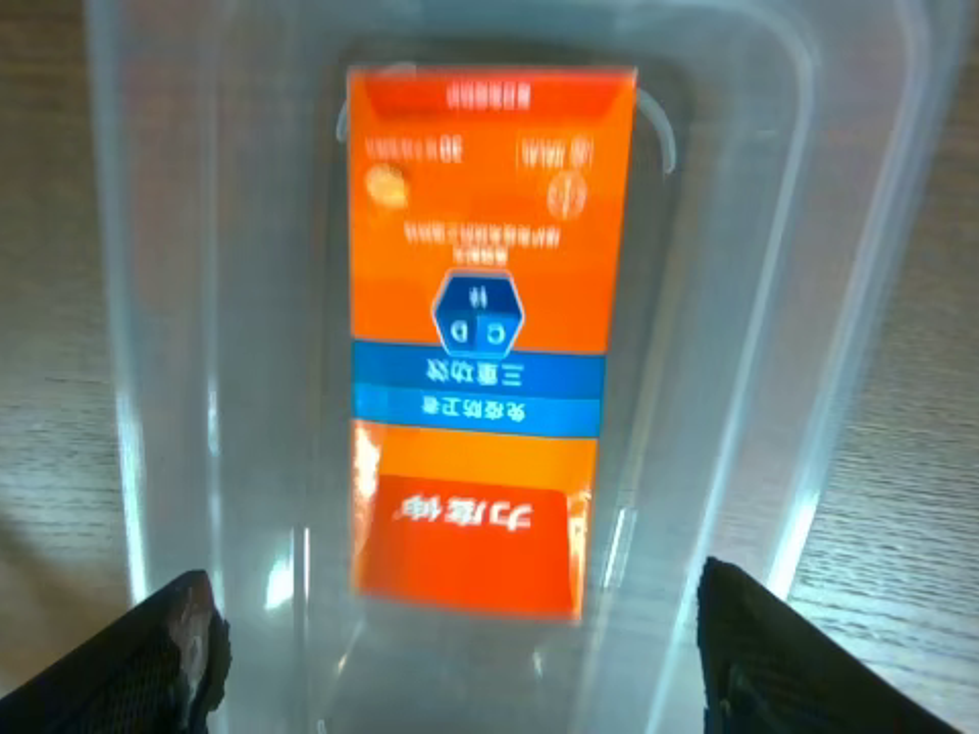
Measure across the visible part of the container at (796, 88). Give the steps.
Real span ≈ 25.3 cm
Opposite edges: (117, 367), (859, 367)
Span in the image = 859 − 117 = 742 px
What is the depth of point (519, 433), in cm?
17.7
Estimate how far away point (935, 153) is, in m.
0.185
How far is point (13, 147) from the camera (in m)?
0.223
